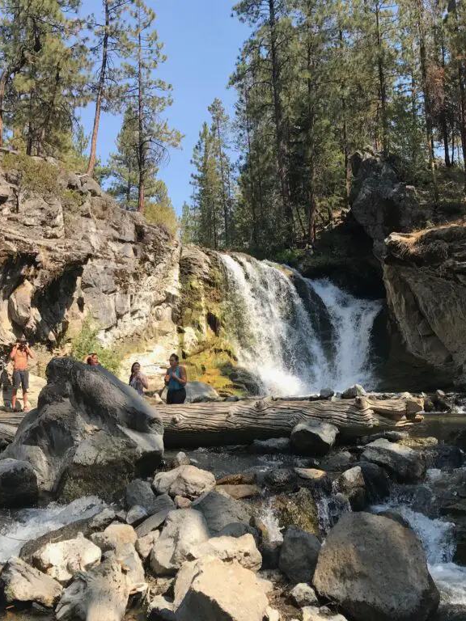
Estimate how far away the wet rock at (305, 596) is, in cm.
421.9
